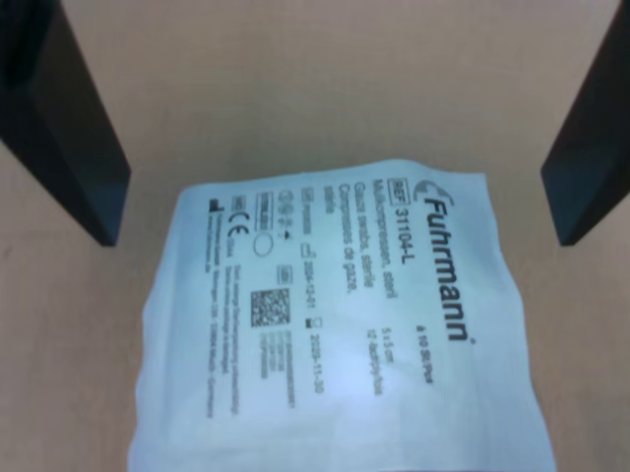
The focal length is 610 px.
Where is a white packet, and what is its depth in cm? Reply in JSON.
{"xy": [336, 329], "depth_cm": 11.9}
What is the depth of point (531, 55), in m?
0.210
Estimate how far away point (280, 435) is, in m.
0.111
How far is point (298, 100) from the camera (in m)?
0.197
